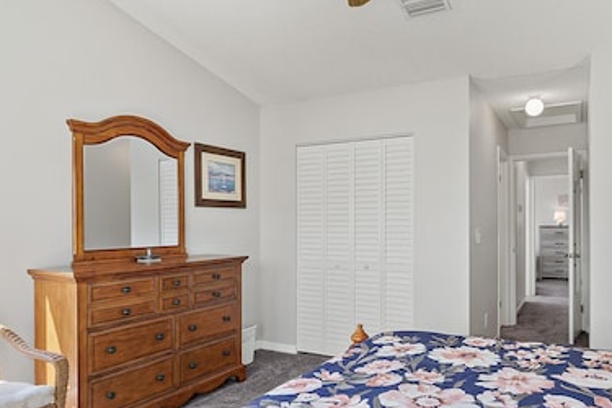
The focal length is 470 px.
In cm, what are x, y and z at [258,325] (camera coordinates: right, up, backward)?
(-46, -125, -483)

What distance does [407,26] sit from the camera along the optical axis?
341 centimetres

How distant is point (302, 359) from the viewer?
4361mm

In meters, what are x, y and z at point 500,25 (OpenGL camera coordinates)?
(1.35, 1.22, -3.23)

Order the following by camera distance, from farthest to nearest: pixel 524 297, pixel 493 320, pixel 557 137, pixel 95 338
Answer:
pixel 524 297
pixel 557 137
pixel 493 320
pixel 95 338

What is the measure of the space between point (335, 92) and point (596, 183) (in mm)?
2365

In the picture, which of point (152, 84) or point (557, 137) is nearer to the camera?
point (152, 84)

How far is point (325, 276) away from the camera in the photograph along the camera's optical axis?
4503 mm

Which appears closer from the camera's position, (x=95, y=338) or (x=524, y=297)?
(x=95, y=338)

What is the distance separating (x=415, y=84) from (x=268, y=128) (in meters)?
1.56

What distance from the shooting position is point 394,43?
3622 mm

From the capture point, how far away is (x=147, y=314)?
3048 millimetres

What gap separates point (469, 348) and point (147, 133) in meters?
2.83

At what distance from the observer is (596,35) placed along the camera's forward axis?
10.4 feet

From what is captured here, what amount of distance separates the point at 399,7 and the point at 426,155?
1.28 meters

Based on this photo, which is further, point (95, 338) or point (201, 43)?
point (201, 43)

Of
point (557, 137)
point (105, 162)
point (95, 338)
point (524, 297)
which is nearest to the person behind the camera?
point (95, 338)

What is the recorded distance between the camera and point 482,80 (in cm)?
398

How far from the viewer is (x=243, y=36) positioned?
3.82 m

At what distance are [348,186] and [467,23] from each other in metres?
1.74

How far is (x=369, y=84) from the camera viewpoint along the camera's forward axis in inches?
167

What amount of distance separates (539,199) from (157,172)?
8.97m

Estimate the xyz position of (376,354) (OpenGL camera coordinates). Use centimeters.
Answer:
(30, -63, -191)
